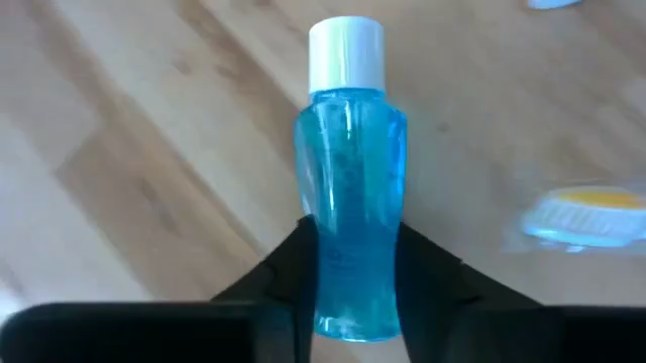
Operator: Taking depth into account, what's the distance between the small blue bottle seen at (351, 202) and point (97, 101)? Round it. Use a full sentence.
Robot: The Euclidean distance from the small blue bottle seen at (351, 202) to point (97, 101) measures 10 cm.
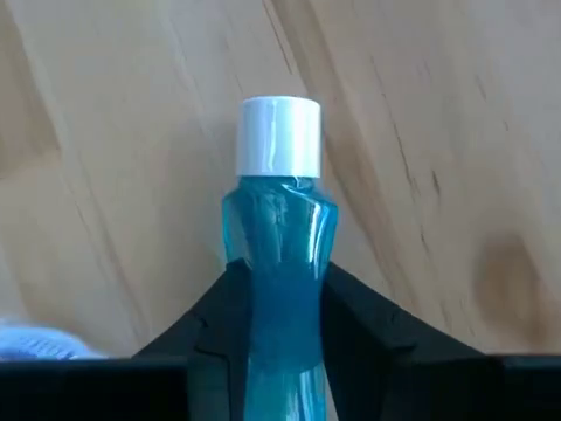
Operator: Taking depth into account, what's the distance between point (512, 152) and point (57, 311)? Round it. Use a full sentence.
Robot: The Euclidean distance from point (512, 152) to point (57, 311) measures 12 cm.
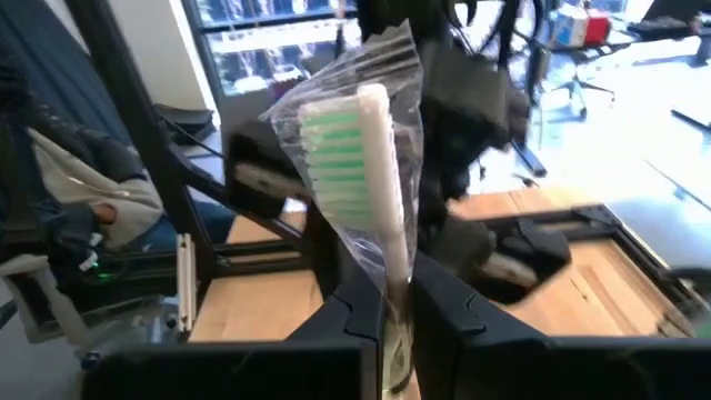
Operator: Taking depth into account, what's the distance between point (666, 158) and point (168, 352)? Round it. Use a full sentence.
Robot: The Euclidean distance from point (666, 158) to point (168, 352) measures 316 cm.
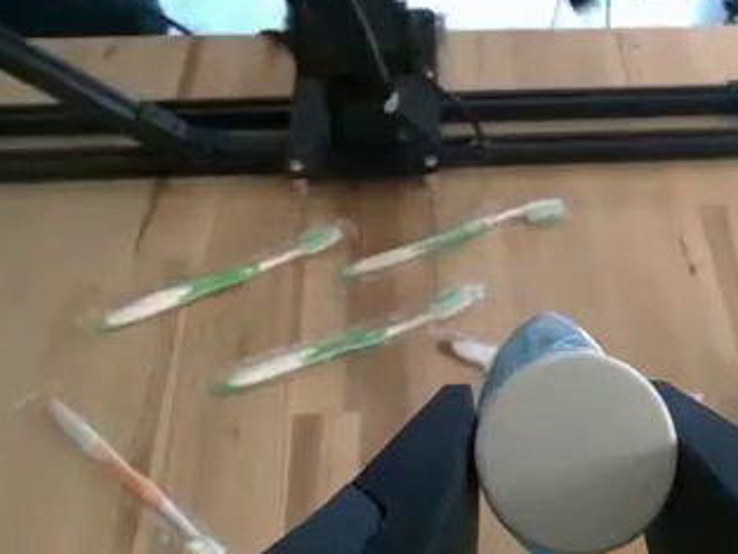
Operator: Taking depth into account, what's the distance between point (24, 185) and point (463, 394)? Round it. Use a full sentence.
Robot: The Euclidean distance from point (24, 185) to point (463, 394) measures 65 cm.
